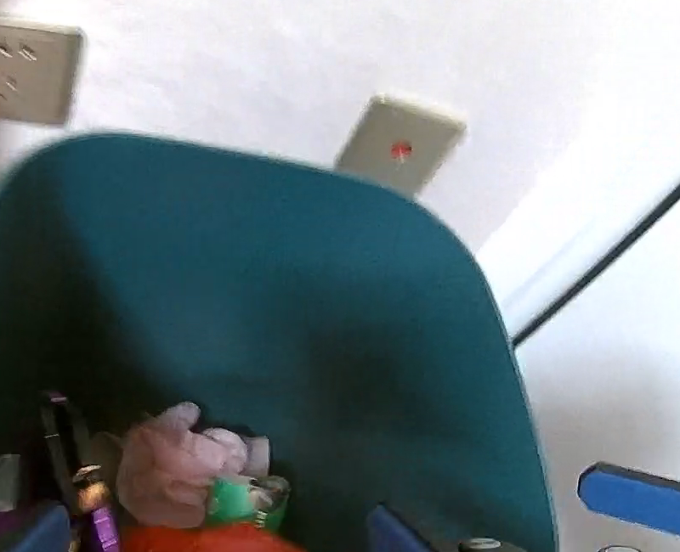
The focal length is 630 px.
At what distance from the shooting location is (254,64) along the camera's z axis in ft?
1.371

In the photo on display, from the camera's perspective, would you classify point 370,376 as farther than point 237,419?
No

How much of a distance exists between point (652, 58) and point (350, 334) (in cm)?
33.7

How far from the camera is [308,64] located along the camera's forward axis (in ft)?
1.396

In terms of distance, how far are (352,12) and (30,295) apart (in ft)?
0.901

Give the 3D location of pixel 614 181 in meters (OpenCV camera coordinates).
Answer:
(0.232, -0.084, 0.495)

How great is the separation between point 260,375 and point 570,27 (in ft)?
1.120

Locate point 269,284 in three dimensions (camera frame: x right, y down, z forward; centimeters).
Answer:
(-3.9, 0.4, 35.1)

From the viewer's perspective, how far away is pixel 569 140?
520mm

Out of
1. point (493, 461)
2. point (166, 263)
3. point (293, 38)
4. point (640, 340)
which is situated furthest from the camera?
point (640, 340)

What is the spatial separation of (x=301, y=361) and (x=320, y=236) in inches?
3.85

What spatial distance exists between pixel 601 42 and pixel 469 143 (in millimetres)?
142

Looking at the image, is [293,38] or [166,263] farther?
[293,38]

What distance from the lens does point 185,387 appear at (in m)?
0.408

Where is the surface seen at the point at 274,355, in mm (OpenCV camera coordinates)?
(-40, 49, 392)

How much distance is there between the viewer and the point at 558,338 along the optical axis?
584mm

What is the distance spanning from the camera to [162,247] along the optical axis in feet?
1.025

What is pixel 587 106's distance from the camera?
19.33 inches

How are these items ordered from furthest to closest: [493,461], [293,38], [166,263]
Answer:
[293,38], [166,263], [493,461]

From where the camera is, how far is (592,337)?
54.5 cm

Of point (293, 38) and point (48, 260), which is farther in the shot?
point (293, 38)

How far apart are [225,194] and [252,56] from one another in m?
0.160

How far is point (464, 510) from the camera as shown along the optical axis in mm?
273
